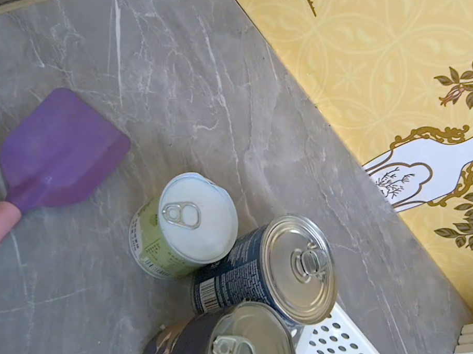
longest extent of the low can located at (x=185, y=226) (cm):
9.6
